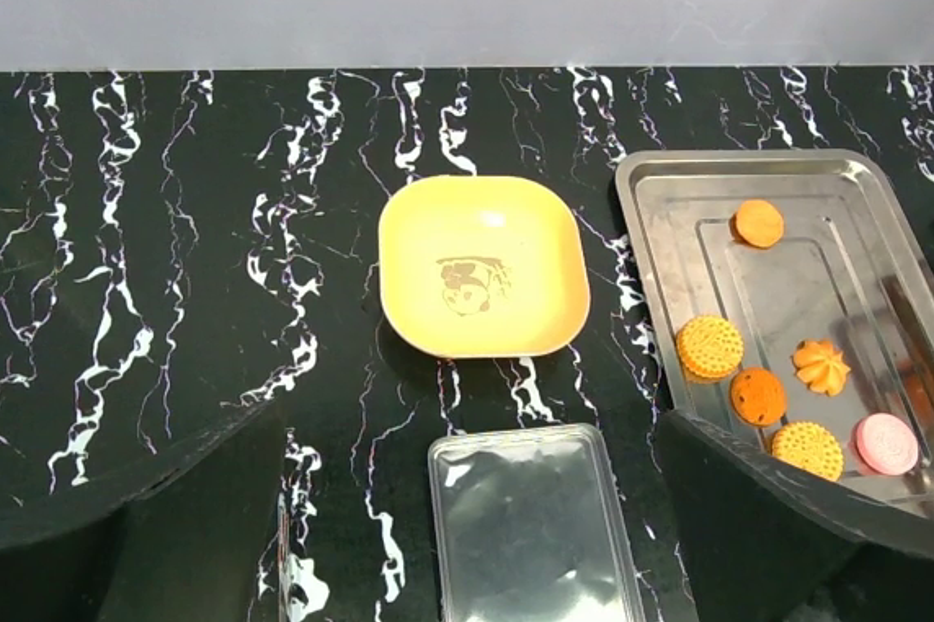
> Give me the range from the camera to the tray near (542, 613). Report lengths in centimeters. No need to be exact. Tell me briefly.
That's 39 centimeters.
> Give me the width of the round pink sandwich cookie near (889, 446), please. Report lengths in centimeters. No need to be exact. Tell me briefly.
The round pink sandwich cookie near (889, 446): about 5 centimeters.
> What's the plain orange cookie near (758, 217)'s width in centimeters? No need to be exact. Tell me briefly.
About 4 centimeters, judging by the image.
> Need depth of the plain orange cookie near (758, 217) from the camera. Report lengths in centimeters. No need to be exact. Tell me briefly.
I'd say 53 centimeters.
> I'd like the distance from the camera to the round pink sandwich cookie near (889, 446). Report lengths in centimeters. No need to be exact. Tell me briefly.
About 46 centimeters.
